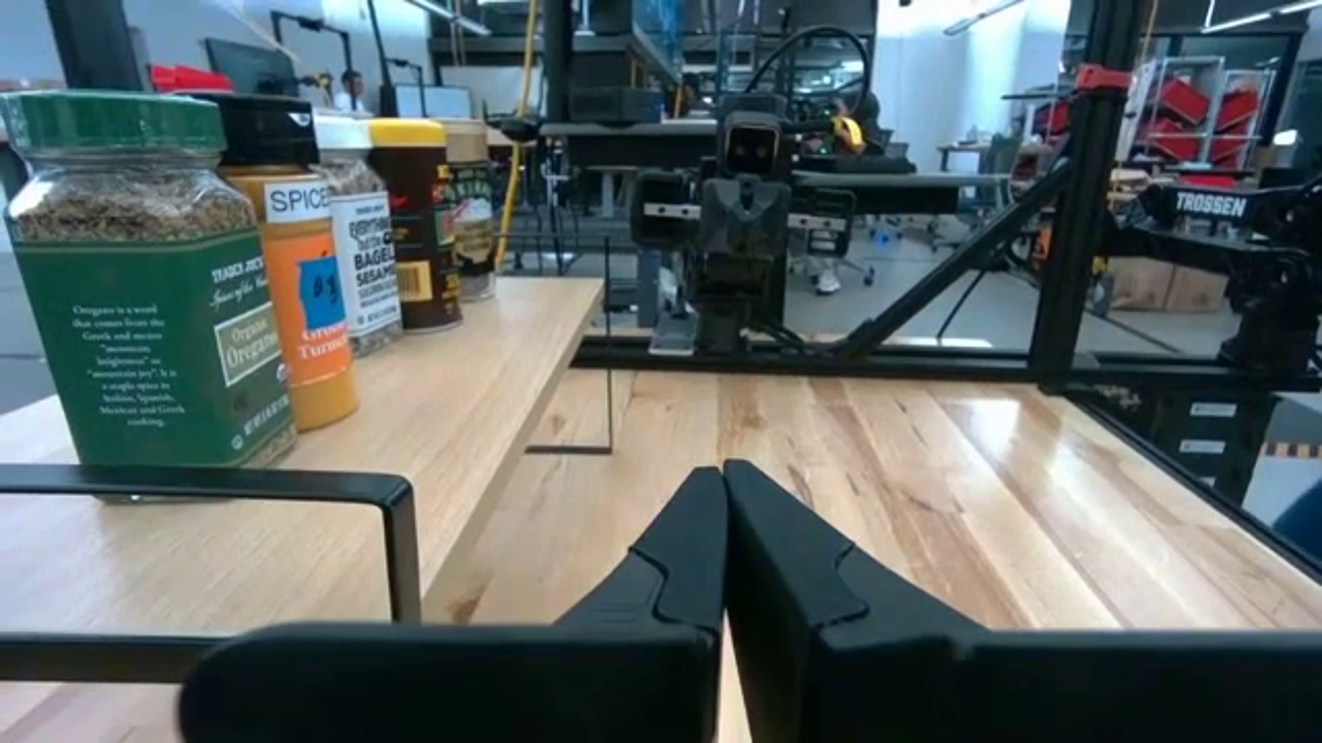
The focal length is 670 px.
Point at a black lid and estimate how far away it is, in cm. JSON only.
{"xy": [269, 120], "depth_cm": 20.6}
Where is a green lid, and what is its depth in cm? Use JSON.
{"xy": [56, 120], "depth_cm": 15.4}
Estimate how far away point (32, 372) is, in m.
2.667
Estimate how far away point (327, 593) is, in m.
0.156
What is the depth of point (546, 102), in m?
1.158
